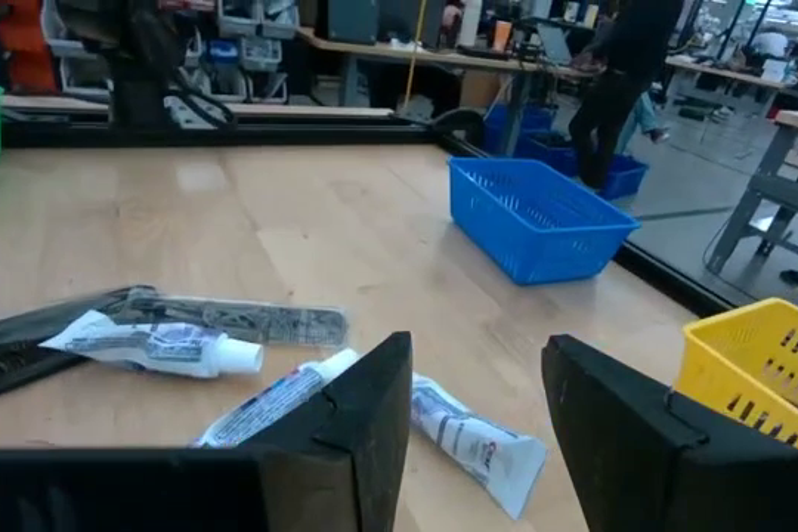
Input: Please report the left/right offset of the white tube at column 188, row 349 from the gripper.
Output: left by 132 millimetres
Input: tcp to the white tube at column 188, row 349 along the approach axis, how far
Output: 117 millimetres
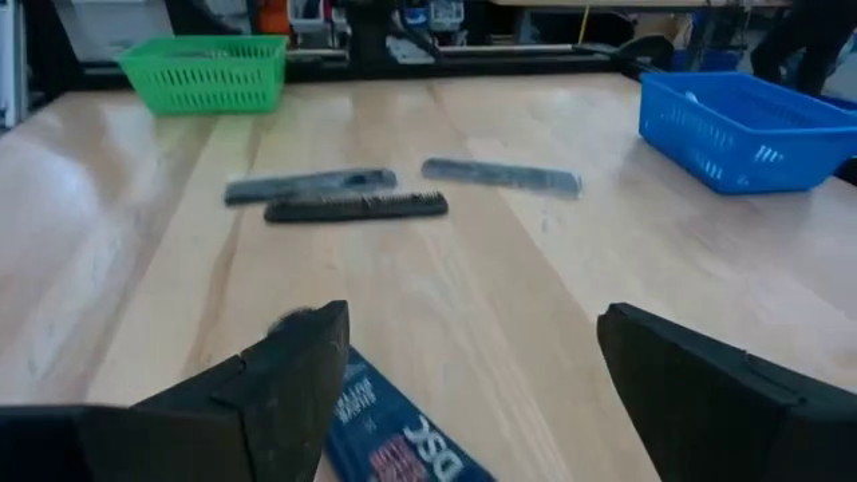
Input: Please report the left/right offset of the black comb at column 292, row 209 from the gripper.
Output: left by 105 millimetres
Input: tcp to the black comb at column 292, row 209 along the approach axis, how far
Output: 196 millimetres
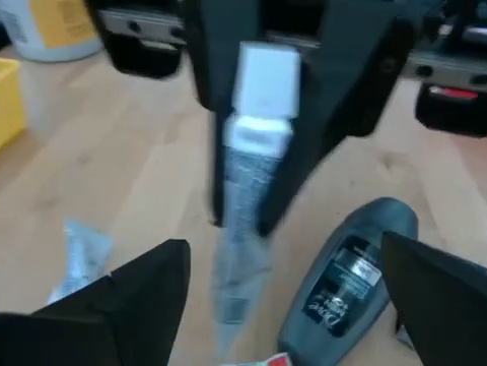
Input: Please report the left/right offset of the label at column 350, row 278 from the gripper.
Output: right by 39 millimetres
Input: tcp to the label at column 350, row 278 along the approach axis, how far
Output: 45 millimetres
